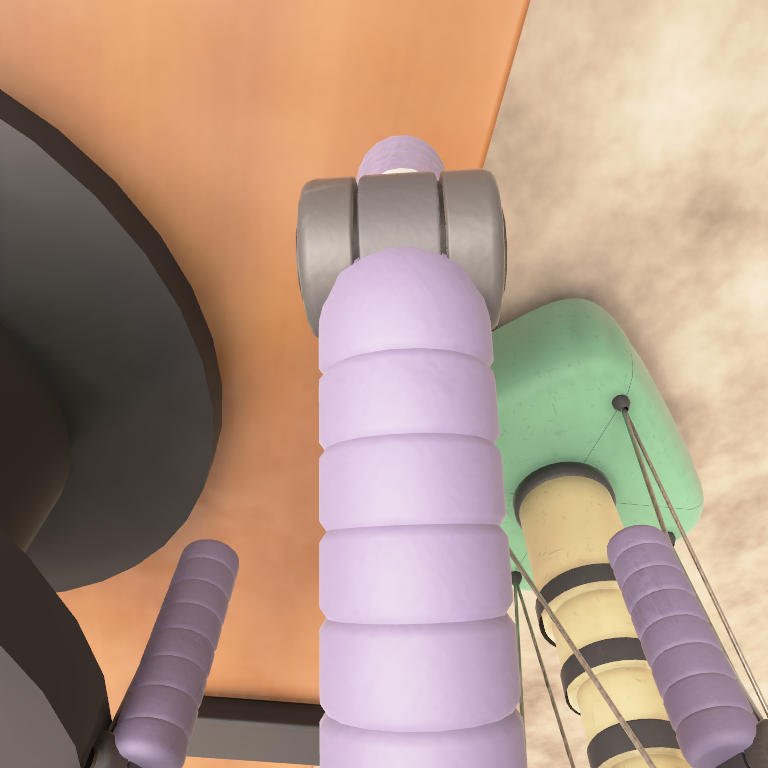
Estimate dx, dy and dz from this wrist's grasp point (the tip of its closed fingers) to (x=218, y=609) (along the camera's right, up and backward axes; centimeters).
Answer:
(-4.2, -3.4, -0.2)

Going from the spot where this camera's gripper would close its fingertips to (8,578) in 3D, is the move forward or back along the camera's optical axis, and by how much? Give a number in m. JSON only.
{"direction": "back", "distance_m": 0.043}

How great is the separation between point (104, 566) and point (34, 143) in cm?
14.0

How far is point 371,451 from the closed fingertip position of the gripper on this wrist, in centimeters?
9.1

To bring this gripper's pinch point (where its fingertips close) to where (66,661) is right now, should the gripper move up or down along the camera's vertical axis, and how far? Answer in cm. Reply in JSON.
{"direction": "down", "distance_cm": 2.9}

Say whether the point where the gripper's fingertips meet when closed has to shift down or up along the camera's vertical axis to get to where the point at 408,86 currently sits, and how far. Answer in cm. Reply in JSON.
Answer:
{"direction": "up", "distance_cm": 8.2}

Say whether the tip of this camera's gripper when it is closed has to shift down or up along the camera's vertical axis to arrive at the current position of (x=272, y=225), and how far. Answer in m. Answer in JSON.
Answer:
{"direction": "up", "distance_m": 0.055}

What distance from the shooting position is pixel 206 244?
6.36 inches

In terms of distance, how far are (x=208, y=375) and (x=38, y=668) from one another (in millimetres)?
93

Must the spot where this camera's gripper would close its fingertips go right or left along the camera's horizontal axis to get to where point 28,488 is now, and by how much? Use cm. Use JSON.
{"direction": "left", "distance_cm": 9.3}

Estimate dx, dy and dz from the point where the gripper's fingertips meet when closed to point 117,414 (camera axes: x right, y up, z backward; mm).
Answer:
(-80, 6, -38)

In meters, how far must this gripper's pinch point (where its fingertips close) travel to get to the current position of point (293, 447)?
0.08

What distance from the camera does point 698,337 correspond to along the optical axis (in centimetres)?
114.5

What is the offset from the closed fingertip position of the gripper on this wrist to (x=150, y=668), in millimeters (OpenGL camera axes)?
(-51, -40, 13)

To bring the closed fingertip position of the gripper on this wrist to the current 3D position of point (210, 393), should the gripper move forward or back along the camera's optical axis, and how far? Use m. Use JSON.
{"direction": "forward", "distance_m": 0.043}

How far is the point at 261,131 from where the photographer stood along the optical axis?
0.478ft

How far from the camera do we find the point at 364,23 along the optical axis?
13.3 cm

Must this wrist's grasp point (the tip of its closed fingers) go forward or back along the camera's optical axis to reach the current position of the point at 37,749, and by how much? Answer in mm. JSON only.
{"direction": "back", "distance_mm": 31}

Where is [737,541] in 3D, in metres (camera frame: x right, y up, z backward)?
(0.825, -0.367, -1.448)

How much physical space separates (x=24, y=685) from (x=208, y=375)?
0.10 meters
